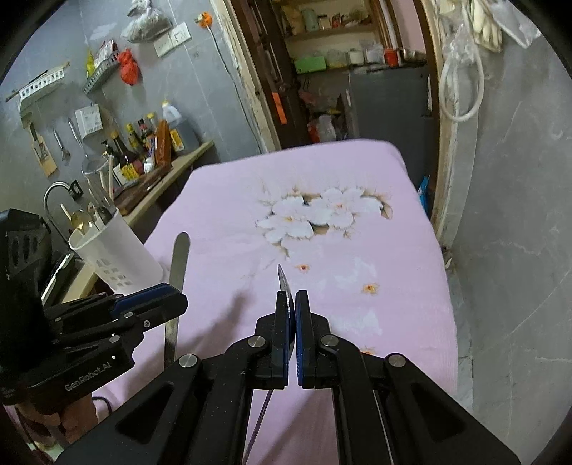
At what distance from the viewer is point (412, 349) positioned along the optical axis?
0.447ft

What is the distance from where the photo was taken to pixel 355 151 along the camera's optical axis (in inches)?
14.98

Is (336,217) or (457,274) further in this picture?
(457,274)

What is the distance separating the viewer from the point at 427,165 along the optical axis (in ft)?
3.38

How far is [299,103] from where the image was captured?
1367 millimetres

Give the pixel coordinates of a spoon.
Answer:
(284,282)

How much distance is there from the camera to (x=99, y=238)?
0.17m

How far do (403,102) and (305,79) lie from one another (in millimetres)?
1075

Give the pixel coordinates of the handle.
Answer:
[177,272]

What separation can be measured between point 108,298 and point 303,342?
167 millimetres

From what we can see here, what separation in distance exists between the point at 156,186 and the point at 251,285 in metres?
0.56

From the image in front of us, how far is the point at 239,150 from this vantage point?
2.717ft

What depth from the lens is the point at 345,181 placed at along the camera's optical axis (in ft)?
1.08

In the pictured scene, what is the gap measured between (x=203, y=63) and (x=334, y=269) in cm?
84.0

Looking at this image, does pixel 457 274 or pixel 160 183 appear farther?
pixel 457 274

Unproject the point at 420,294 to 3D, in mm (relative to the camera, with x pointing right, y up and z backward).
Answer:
(121, -48, -169)

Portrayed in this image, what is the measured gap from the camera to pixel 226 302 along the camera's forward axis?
225 mm

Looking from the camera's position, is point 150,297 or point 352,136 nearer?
point 150,297

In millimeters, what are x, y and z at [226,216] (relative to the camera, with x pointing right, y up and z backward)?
(-101, 41, -350)
